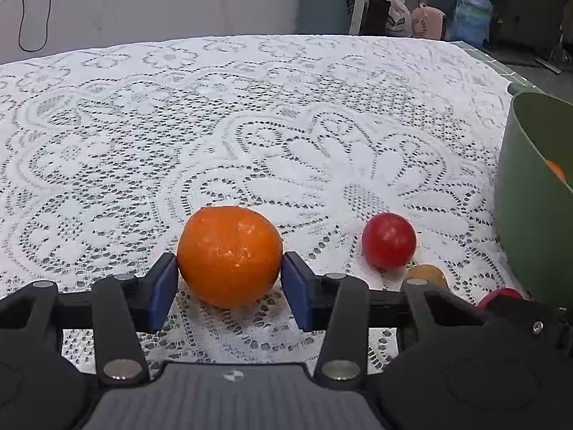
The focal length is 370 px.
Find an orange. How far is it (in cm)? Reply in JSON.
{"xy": [229, 250], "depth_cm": 13.7}
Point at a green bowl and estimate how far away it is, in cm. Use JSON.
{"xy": [536, 200], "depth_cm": 14.2}
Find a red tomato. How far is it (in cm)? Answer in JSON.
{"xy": [387, 236], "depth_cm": 17.6}
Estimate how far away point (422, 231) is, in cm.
20.9
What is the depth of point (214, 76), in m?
0.36
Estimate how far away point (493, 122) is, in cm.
34.0
